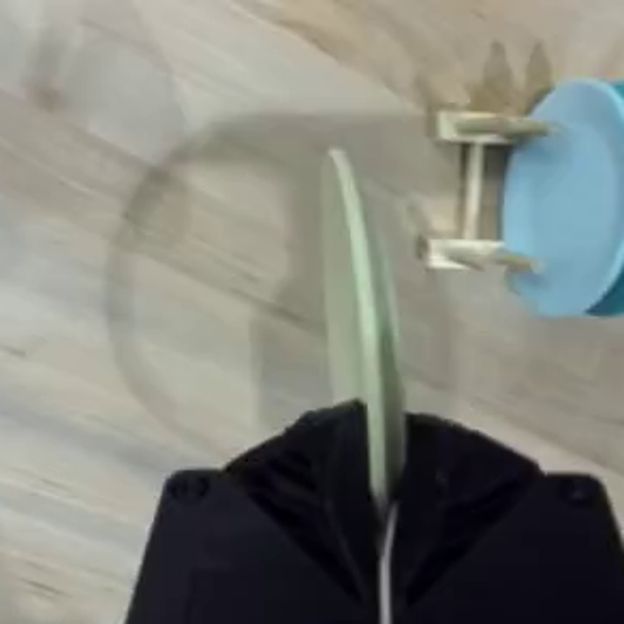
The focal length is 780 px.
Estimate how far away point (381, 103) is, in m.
0.415
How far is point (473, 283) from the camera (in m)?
0.452
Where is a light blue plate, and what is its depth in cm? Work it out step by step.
Position in the image: (573, 178)
Endpoints: (565, 314), (580, 79)
Size in the image = sqrt((580 - 565)**2 + (314 - 79)**2) = 235 px
Physical size ~ 11.0 cm
Distance from the camera = focal length * physical size / size in the image = 780 * 11.0 / 235 = 36.5 cm
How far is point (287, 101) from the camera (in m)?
0.406
